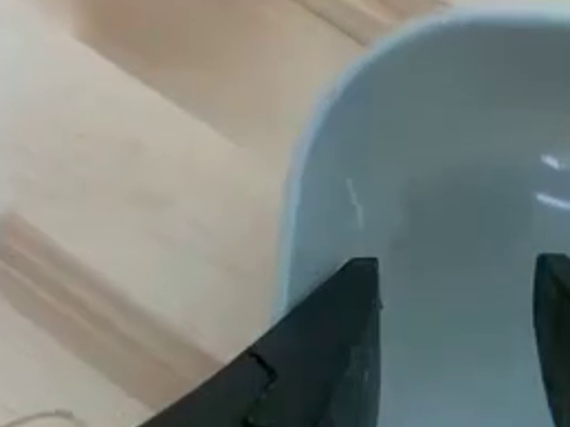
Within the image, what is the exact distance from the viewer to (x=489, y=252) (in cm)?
16.2

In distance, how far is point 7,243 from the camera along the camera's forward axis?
0.619 feet

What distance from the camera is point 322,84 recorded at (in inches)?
6.74

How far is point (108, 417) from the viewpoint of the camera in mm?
181

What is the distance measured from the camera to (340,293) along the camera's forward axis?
0.300 feet

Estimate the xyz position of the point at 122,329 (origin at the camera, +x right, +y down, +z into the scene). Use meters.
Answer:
(-0.038, 0.027, 0.181)

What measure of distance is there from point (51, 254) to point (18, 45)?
5.3 centimetres

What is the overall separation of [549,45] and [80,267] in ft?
0.405

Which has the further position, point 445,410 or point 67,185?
point 67,185

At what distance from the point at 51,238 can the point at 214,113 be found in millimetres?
50

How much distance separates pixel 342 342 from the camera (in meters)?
0.078

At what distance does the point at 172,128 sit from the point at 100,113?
0.75 inches

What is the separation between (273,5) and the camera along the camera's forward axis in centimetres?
17.5

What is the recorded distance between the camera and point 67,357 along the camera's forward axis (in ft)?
0.603

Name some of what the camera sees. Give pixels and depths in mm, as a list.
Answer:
- white bin (364, 135): 164 mm

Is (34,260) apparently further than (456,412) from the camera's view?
Yes

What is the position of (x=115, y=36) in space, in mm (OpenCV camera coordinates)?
(-41, -44, 185)

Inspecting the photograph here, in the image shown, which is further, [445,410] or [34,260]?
[34,260]
